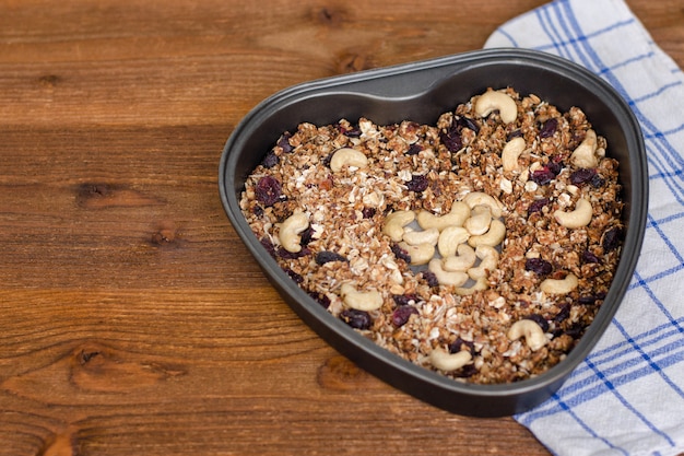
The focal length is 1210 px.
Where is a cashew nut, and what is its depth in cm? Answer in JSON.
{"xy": [445, 219], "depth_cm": 67.9}
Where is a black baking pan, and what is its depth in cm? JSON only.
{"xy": [425, 108], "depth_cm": 71.4}
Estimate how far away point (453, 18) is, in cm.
82.1
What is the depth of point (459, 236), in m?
0.672
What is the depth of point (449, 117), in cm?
71.6
